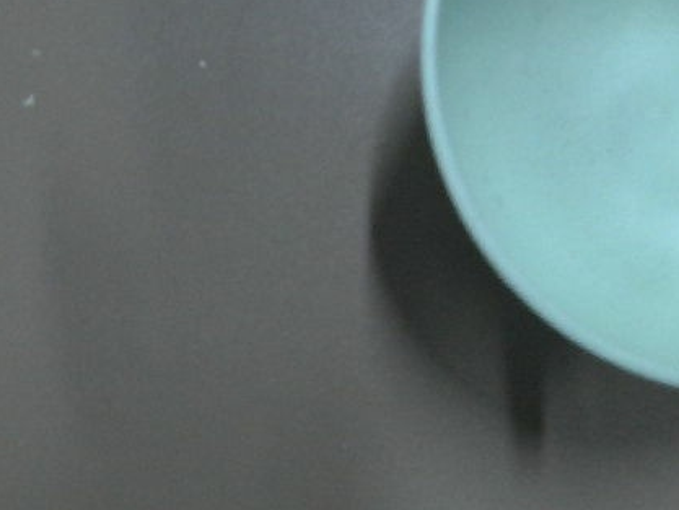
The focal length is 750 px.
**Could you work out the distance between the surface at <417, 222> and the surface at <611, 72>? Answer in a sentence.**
Going straight from the surface at <417, 222> to the surface at <611, 72> covers 6.3cm.

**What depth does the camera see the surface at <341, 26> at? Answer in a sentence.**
The camera is separated from the surface at <341, 26> by 20.2cm.

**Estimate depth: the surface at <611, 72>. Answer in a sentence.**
The surface at <611, 72> has a depth from the camera of 19.3cm.

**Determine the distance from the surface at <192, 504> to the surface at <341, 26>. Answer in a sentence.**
The 3D distance between the surface at <192, 504> and the surface at <341, 26> comes to 13.4cm.

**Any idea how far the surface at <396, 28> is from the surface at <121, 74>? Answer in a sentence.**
Measured in 3D, the distance from the surface at <396, 28> to the surface at <121, 74> is 7.4cm.

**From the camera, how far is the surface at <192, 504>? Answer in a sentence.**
The surface at <192, 504> is at a depth of 20.1cm.

